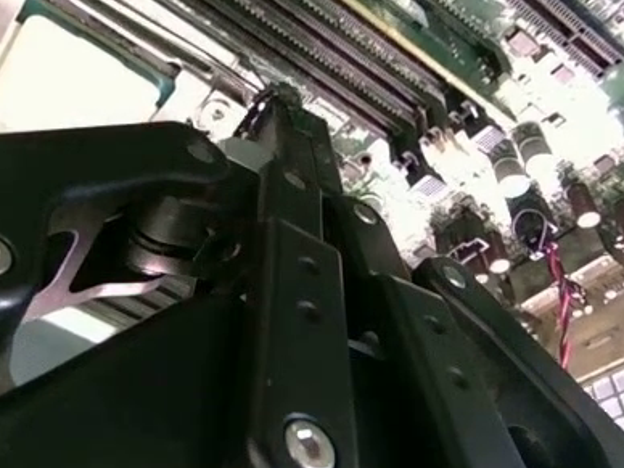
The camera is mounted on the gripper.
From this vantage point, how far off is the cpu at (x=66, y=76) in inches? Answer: 6.3 inches
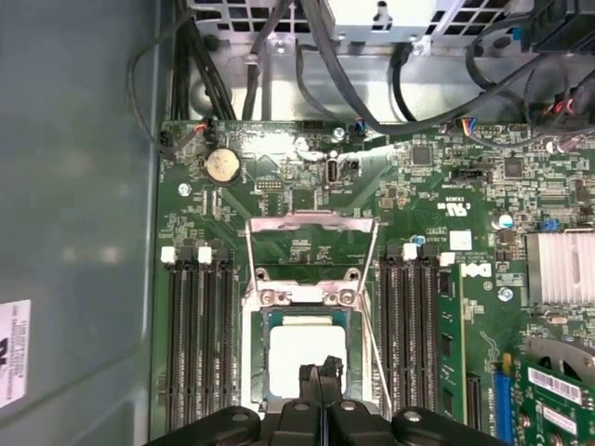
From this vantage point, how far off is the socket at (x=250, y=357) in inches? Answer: 8.5 inches
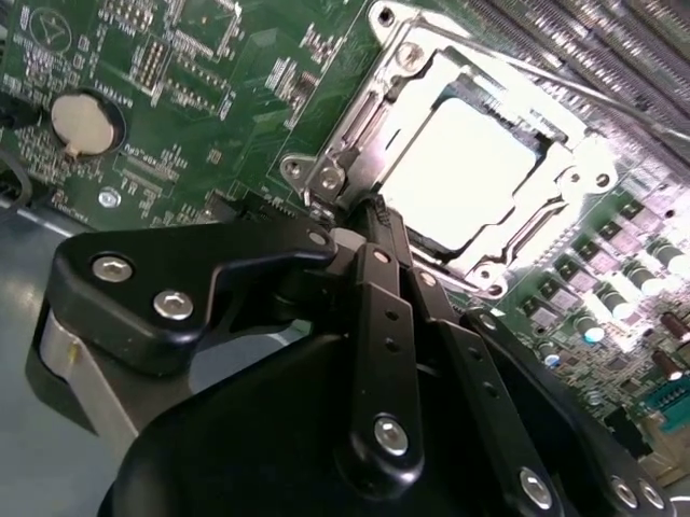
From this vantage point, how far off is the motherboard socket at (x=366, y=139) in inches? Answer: 5.5 inches
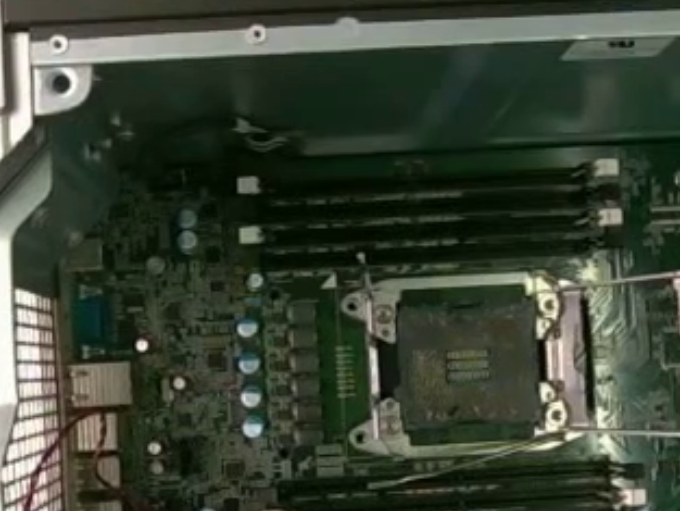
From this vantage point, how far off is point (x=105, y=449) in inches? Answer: 12.7 inches
